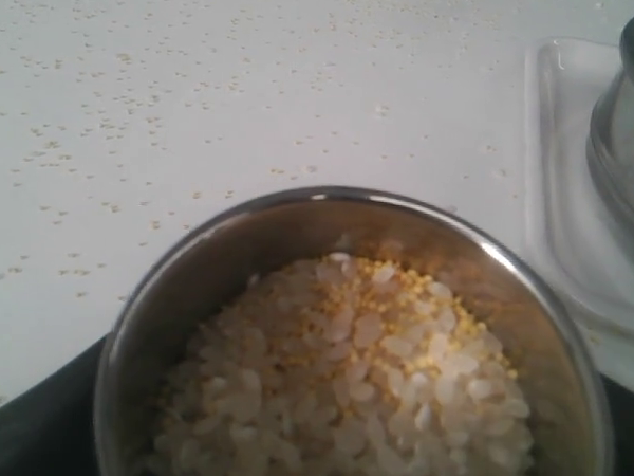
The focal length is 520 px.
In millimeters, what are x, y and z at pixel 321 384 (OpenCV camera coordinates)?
(1, 22, 82)

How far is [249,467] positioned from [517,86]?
253 mm

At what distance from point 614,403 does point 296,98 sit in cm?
19.7

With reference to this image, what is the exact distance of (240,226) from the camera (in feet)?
0.28

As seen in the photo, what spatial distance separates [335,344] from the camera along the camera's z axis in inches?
3.38

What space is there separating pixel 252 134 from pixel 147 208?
59 millimetres

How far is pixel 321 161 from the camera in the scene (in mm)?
218

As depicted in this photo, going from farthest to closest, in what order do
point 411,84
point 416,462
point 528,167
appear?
point 411,84
point 528,167
point 416,462

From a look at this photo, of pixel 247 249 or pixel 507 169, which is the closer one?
pixel 247 249

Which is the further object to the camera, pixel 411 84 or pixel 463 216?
pixel 411 84

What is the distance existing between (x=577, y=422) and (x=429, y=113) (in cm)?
18.9

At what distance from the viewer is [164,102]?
0.771 ft

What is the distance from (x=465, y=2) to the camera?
0.34m

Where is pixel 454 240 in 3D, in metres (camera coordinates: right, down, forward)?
(0.024, 0.000, 0.091)

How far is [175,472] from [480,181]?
0.18 metres

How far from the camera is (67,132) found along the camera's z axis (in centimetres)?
21.5

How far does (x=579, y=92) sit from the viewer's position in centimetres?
26.6

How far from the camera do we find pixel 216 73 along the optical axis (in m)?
0.26

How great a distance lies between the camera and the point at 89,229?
183mm

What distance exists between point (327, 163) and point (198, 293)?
0.455 feet

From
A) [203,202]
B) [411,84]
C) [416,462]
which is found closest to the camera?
[416,462]

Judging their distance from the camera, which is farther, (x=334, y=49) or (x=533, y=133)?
(x=334, y=49)

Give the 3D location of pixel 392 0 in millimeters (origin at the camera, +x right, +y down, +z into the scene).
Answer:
(49, -153, 330)
